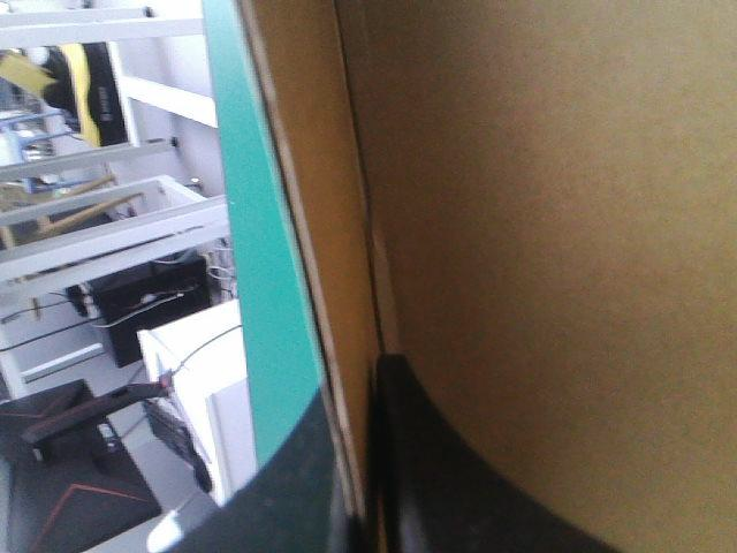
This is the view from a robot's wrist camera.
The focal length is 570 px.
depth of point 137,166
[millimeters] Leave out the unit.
3164
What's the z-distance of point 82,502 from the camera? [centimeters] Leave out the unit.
143
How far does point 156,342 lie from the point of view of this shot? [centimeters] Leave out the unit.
180
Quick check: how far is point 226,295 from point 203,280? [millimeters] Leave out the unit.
112
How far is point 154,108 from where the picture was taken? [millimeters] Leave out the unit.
2812
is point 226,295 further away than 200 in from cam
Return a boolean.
false
